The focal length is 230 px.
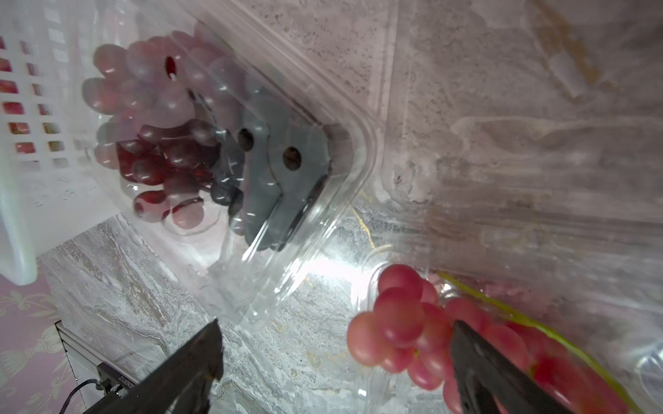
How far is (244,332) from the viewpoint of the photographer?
0.795 ft

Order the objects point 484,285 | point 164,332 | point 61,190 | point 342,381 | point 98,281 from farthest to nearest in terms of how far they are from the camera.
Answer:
1. point 98,281
2. point 164,332
3. point 342,381
4. point 61,190
5. point 484,285

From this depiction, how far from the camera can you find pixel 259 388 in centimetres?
25.5

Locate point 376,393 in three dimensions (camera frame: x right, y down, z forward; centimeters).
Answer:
(3.6, 14.2, 18.7)

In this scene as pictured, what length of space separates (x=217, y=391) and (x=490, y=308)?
33.2 centimetres

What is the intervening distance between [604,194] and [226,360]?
0.34m

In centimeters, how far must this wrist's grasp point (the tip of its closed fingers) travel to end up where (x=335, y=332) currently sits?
10.6

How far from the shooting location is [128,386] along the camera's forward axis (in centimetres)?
42.2

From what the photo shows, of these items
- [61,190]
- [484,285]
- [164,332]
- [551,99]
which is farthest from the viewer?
[164,332]

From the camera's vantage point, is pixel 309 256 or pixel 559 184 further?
pixel 309 256

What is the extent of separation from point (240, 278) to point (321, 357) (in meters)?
0.10

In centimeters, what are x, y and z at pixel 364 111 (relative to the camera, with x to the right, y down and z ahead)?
(2.0, -5.1, 14.0)

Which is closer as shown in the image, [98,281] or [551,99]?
[551,99]

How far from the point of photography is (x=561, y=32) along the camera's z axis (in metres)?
0.10

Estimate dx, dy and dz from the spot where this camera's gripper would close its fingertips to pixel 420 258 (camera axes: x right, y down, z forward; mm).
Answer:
(55, -18, 51)

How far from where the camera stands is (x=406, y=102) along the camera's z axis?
0.13 meters

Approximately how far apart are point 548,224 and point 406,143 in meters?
0.08

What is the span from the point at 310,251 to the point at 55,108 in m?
0.19

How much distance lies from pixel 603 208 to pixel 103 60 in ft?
0.84

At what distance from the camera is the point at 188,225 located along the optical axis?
0.15 meters

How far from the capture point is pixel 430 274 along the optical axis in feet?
0.48

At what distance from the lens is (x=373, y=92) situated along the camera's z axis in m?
0.14

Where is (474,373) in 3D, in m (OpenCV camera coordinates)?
(0.052, 0.057, 0.084)

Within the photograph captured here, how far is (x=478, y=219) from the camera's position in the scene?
128mm

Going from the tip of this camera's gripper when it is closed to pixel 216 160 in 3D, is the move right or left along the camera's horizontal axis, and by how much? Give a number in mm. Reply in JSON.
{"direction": "left", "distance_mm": 67}

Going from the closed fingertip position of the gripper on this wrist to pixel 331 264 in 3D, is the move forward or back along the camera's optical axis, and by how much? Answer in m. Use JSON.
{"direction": "forward", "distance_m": 0.080}
